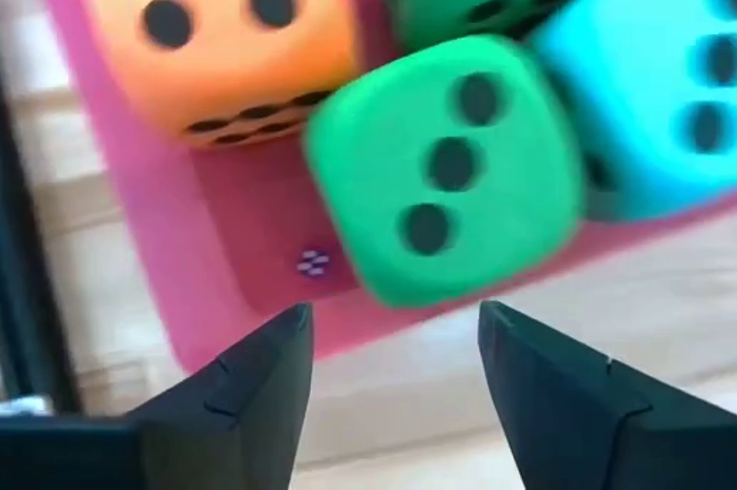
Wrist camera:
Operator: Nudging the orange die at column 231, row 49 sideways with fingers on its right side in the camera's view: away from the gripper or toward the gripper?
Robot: away from the gripper
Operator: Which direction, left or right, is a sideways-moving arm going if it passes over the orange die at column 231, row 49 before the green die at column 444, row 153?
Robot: right
